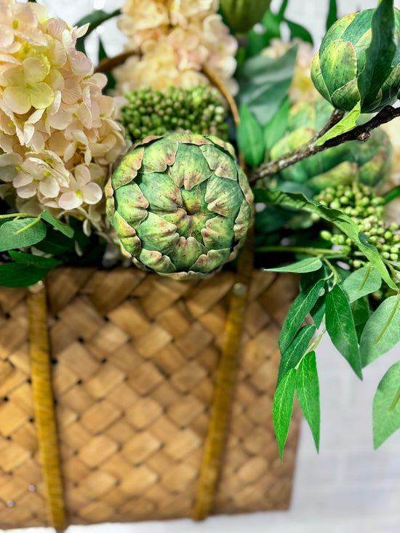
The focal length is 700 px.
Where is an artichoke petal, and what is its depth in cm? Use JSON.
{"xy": [338, 65], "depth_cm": 41.4}
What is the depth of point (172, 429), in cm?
56.2
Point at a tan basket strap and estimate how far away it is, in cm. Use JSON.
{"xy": [225, 387], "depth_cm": 54.9}
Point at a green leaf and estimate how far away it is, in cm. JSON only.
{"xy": [309, 393], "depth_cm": 41.0}
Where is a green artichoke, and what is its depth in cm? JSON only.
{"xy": [180, 205], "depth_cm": 44.0}
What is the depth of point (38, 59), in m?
0.426
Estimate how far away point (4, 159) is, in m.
0.446
